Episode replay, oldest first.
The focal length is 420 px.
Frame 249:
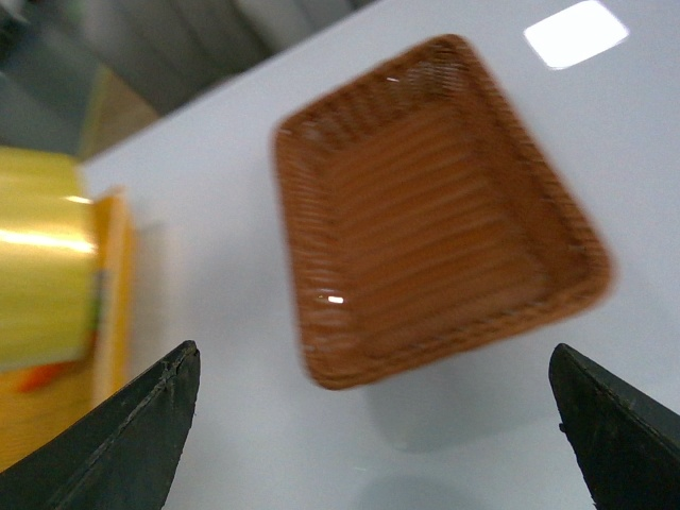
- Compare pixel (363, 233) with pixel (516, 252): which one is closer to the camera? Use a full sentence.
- For pixel (363, 233) versus pixel (516, 252), closer to the camera is pixel (516, 252).
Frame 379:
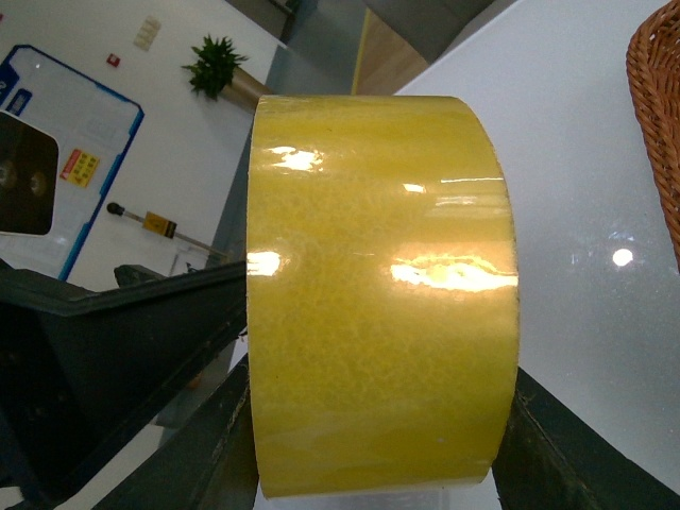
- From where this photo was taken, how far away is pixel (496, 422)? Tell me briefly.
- The camera depth at pixel (496, 422) is 0.08 metres.
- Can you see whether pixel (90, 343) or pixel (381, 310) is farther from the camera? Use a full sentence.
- Between pixel (90, 343) and pixel (381, 310), the object deeper in the scene is pixel (90, 343).
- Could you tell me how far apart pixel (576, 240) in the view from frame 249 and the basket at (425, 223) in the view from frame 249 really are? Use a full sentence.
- A string stretched from pixel (576, 240) in the view from frame 249 to the basket at (425, 223) in the view from frame 249 would measure 0.15 metres.
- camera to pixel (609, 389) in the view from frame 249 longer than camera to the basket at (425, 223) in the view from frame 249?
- Nope.
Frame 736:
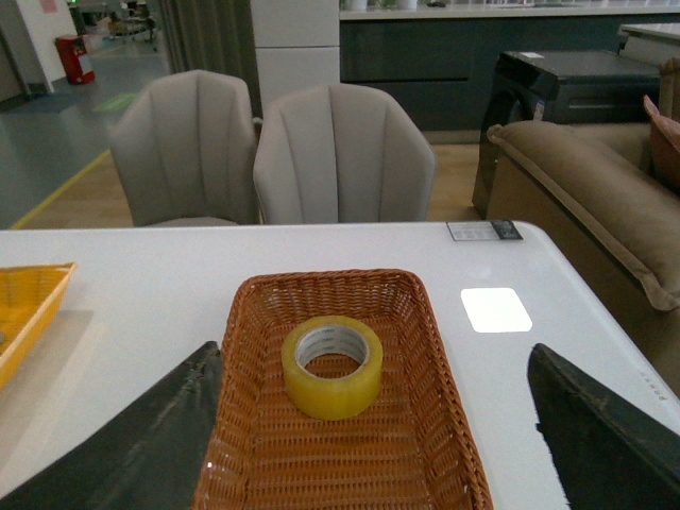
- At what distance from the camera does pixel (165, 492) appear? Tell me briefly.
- The distance between the lens and pixel (165, 492) is 0.08 metres.
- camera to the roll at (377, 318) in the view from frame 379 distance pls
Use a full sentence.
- The distance from the camera to the roll at (377, 318) in the view from frame 379 is 0.07 metres.
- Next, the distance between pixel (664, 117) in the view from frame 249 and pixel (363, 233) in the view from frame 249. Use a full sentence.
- The real-world distance between pixel (664, 117) in the view from frame 249 and pixel (363, 233) in the view from frame 249 is approximately 0.30 metres.
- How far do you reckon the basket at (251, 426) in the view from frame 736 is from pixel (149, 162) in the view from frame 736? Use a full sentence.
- Measured in 3D, the distance from the basket at (251, 426) in the view from frame 736 to pixel (149, 162) in the view from frame 736 is 1.12 metres.
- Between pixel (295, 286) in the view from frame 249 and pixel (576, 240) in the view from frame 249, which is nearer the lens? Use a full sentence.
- Looking at pixel (576, 240) in the view from frame 249 and pixel (295, 286) in the view from frame 249, the camera sits closer to pixel (576, 240) in the view from frame 249.
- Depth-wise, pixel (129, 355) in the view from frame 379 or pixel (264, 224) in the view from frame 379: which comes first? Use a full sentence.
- Comparing pixel (129, 355) in the view from frame 379 and pixel (264, 224) in the view from frame 379, the smaller distance from the camera belongs to pixel (264, 224) in the view from frame 379.
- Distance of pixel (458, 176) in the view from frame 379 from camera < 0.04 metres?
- Nope.
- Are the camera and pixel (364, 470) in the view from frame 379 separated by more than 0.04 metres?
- Yep.
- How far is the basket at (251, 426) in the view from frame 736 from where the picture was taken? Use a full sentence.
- The z-distance from the camera to the basket at (251, 426) in the view from frame 736 is 0.43 metres.
